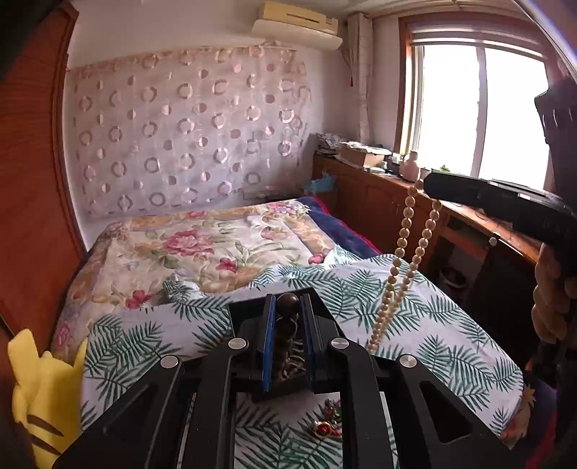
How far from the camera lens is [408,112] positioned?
1514mm

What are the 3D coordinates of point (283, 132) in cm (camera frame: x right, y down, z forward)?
(-4.6, -108.1, 193.5)

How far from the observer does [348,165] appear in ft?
5.87

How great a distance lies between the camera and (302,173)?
2.23 m

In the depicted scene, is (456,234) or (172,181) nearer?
(456,234)

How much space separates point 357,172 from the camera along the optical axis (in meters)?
1.72

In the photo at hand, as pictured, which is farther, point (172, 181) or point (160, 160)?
point (172, 181)

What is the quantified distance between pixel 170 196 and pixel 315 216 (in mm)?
1348

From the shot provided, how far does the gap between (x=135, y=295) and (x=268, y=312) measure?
0.81m

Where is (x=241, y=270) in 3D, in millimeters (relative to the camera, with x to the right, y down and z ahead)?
(-188, 100, 877)

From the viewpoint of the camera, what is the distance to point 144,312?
313mm

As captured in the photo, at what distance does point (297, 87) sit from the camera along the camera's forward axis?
68.76 inches

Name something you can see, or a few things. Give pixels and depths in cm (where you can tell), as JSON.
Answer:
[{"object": "pearls", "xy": [401, 252]}, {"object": "bed", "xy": [450, 324], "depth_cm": 31.6}, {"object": "dark bead bracelet", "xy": [288, 326]}, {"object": "red-and-gold brooch", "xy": [326, 427], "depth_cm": 18.7}]

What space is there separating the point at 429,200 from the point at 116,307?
1.67m

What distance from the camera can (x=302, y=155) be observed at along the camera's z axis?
2.15 meters

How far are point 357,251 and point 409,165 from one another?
3.196ft

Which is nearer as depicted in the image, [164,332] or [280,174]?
[164,332]

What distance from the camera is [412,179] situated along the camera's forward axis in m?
1.47
